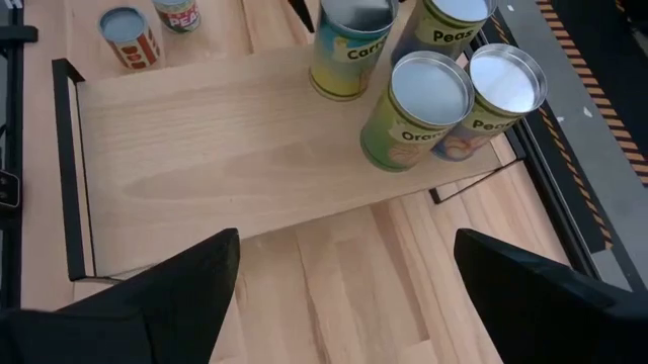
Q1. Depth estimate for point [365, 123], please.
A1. 35 centimeters

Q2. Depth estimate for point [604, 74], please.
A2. 177 centimeters

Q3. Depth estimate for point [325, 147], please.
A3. 34 centimeters

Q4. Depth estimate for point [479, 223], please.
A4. 49 centimeters

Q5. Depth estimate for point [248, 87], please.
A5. 35 centimeters

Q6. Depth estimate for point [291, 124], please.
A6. 34 centimeters

